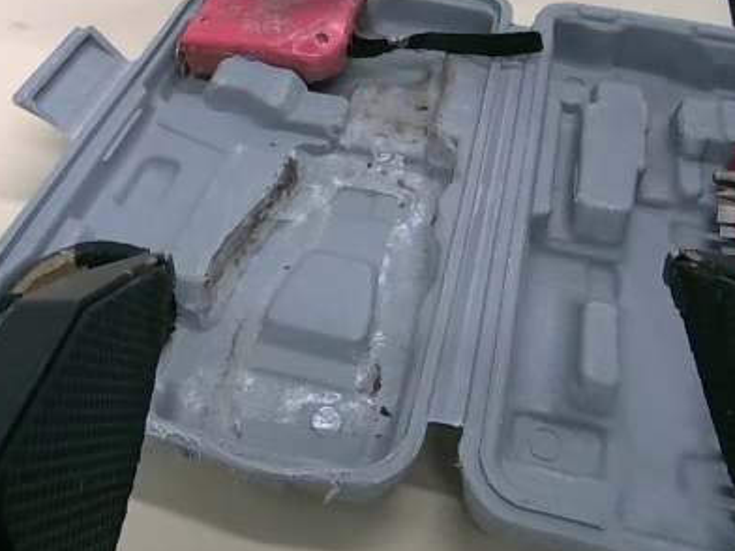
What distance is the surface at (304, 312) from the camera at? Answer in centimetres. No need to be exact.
20 cm
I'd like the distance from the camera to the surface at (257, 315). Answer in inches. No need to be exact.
8 in
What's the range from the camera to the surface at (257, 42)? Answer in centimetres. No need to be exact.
25 cm
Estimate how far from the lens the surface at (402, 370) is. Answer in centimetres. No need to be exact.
19 cm
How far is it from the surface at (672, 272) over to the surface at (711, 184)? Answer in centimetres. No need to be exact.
14 cm
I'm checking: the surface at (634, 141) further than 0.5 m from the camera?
No
